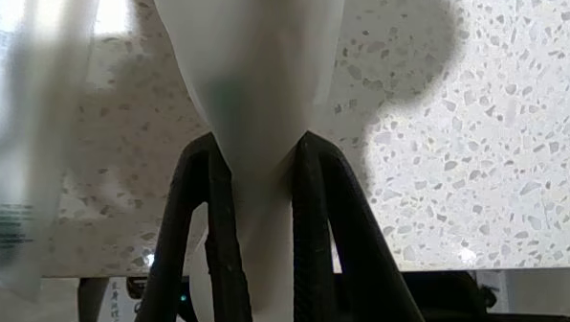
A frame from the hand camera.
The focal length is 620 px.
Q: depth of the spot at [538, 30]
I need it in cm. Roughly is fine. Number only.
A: 23
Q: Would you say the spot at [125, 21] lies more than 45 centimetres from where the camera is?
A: No
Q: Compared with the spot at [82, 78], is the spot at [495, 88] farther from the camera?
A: Yes
